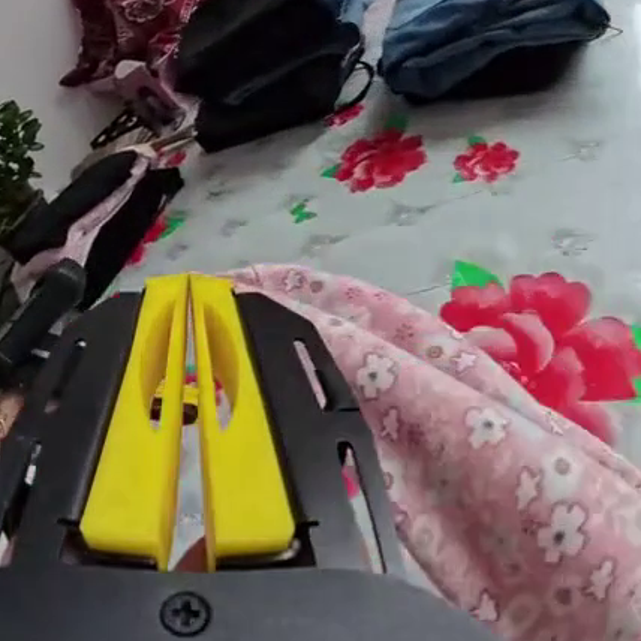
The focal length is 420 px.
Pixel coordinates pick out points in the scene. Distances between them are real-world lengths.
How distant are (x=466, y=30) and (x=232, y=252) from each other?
1.325ft

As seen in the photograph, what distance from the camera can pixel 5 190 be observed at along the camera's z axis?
2.448 ft

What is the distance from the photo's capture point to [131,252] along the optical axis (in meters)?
0.680

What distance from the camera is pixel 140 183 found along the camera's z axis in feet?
2.253

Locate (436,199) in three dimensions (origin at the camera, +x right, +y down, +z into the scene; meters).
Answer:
(0.128, -0.123, 0.442)

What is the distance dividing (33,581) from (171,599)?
0.74 inches

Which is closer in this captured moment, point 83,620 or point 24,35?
point 83,620

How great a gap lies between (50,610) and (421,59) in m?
0.556

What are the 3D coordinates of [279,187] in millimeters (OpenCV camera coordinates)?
(-53, -189, 587)

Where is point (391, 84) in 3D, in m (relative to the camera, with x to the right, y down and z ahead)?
(0.106, -0.285, 0.486)

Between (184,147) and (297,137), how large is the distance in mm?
344

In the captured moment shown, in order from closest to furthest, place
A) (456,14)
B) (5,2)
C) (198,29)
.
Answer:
(456,14) → (198,29) → (5,2)

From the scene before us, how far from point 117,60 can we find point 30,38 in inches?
12.69

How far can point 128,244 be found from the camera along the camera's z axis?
67.3 cm

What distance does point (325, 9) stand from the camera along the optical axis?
1.608 feet

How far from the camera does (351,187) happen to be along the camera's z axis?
516 mm

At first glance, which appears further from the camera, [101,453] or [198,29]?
[198,29]

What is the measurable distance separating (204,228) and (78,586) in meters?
0.622

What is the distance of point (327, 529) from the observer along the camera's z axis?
65mm

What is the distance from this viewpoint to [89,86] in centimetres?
107.0

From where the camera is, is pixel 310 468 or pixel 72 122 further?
pixel 72 122

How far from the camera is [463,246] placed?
39.3cm

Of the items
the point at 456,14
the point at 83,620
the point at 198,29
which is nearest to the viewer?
the point at 83,620
